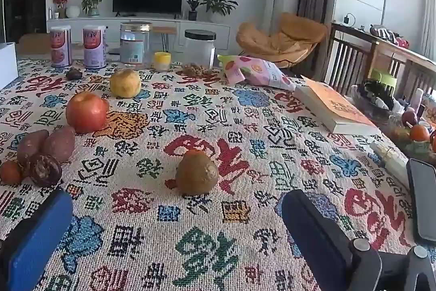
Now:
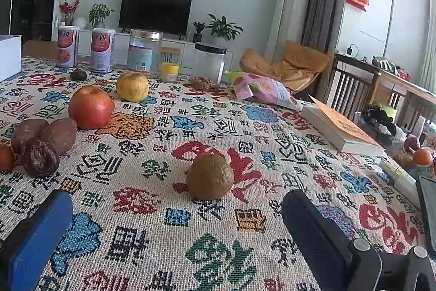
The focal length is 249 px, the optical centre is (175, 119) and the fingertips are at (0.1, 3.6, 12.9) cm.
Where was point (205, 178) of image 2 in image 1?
[189, 178]
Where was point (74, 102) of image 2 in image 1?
[70, 110]
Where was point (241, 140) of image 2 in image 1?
[230, 130]
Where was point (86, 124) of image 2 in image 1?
[83, 129]
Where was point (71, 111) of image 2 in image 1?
[69, 118]
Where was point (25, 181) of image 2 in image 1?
[33, 191]
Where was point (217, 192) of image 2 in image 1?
[203, 189]
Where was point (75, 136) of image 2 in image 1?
[74, 143]
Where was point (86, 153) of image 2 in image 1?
[85, 158]
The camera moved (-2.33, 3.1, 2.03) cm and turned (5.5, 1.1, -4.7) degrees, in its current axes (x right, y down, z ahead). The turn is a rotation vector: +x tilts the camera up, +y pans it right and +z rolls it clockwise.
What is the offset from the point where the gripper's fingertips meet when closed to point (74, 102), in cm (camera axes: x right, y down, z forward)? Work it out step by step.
Match in image 1: (70, 110)
Lens distortion: small
With the camera's turn undone = (70, 110) rotated by (-5.5, -1.1, 4.7) degrees = (65, 125)
Disparity in y = 125 - 102 = 23 px
Pixels from centre = 125 - 119 = 6 px
Depth = (focal length * move down - pixels from centre * move ahead) / disparity = (249 * 3.1 - 6 * 2.03) / 23 = (771.9 - 12.18) / 23 = 759.72 / 23 = 33.0 cm
Right of the camera ≈ -14.3 cm
Down from the camera ≈ -2.5 cm
Offset = (right, down, depth) - fingertips = (-14.3, -2.5, 33.0) - (0.1, 3.6, 12.9) = (-14.4, -6.1, 20.1) cm
Between the fingers? no
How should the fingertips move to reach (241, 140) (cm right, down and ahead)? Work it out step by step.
Match in image 1: (230, 130)
Lens distortion: small
With the camera's turn undone = (230, 130) rotated by (-5.5, -1.1, 4.7) degrees = (223, 158)
Disparity in x = 223 - 241 = -18 px
Pixels from centre = 223 - 175 = 48 px
Depth = (focal length * move right - pixels from centre * move ahead) / disparity = (249 * (-2.33) - 48 * 2.03) / (-18) = (-580.17 - 97.44) / (-18) = -677.61 / (-18) = 37.6 cm
Right of the camera ≈ 10.2 cm
Down from the camera ≈ 3.2 cm
Offset = (right, down, depth) - fingertips = (10.2, 3.2, 37.6) - (0.1, 3.6, 12.9) = (10.1, -0.4, 24.7) cm
Between the fingers? no
